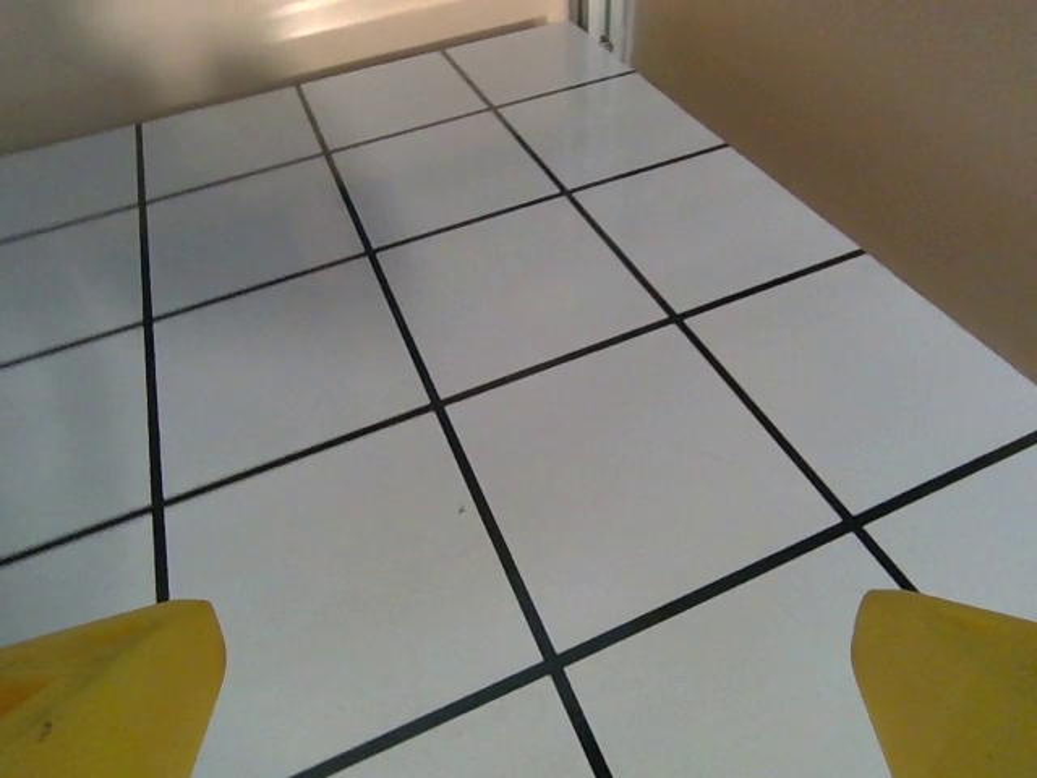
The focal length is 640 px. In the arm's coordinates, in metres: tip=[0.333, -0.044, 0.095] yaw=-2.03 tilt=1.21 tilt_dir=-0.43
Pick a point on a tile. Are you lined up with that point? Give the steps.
Tile: at (632, 478)
Spot straight below the gripper: (556, 773)
Gap right in the image ≈ 0.029 m
Gap up in the image ≈ 0.084 m
Image right, in the arm's axes = (cos(yaw), sin(yaw)) = (cos(-2.03), sin(-2.03)) = (-0.443, -0.896)
Image up, in the arm's axes = (-sin(yaw), cos(yaw)) = (0.896, -0.443)
Move = gap right × image right + gap up × image up = 0.029 × (-0.443, -0.896) + 0.084 × (0.896, -0.443) = (0.062, -0.063) m
New position = tip + move = (0.333, -0.044) + (0.062, -0.063) = (0.395, -0.107) m
Length of the move = √(0.062² + (-0.063)²) = 0.088 m
Lined up (within 0.02 m)? 0.088 ≥ 0.02, so no
